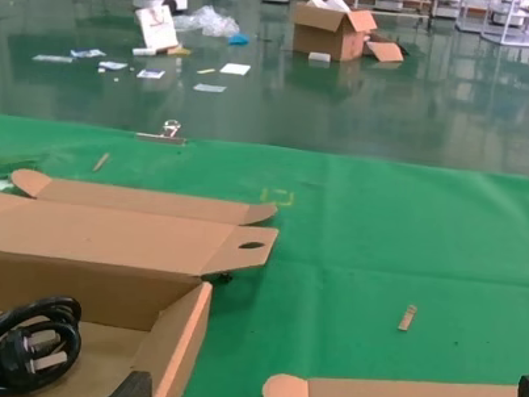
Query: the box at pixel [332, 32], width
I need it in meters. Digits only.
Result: 0.35
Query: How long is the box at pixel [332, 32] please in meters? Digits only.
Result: 0.58
